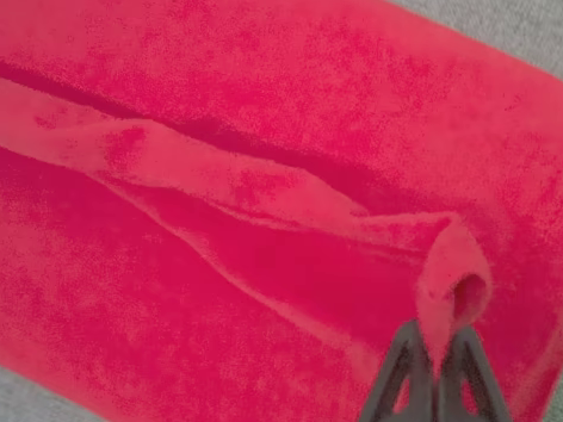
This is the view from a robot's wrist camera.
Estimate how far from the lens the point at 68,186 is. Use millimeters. Somewhere near 168 mm.
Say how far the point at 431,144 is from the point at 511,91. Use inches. Just about 0.9 in.
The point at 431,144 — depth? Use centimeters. 13.5 cm, roughly.
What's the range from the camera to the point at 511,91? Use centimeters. It's roughly 13.1 cm from the lens.
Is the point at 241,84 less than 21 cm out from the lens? Yes
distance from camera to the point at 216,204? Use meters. Around 0.147 m.
